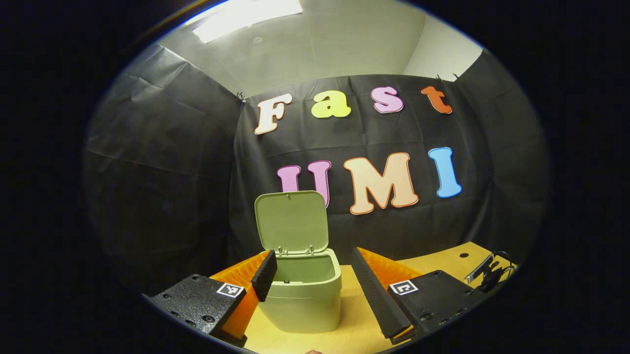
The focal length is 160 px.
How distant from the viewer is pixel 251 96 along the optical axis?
0.972m

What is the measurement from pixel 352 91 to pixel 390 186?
667mm

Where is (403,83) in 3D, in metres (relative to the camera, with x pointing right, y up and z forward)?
(0.566, 0.694, 0.699)

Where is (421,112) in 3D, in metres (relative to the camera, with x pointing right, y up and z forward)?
(0.606, 0.436, 0.663)

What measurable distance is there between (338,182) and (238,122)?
0.821 metres

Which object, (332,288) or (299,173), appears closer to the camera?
(332,288)

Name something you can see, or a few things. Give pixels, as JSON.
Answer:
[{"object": "pale green bin", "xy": [300, 300]}]

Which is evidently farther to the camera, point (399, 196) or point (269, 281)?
point (399, 196)

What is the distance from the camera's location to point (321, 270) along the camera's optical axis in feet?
1.267

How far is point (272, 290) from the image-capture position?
0.221 meters

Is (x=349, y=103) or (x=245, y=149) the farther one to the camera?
(x=245, y=149)

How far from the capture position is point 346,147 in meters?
0.761

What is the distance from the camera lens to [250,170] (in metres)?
0.908

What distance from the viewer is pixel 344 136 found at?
774 mm

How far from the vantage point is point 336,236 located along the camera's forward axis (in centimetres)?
75.1

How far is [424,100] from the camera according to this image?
65.3 centimetres

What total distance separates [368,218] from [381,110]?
2.187 ft

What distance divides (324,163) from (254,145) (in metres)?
0.465
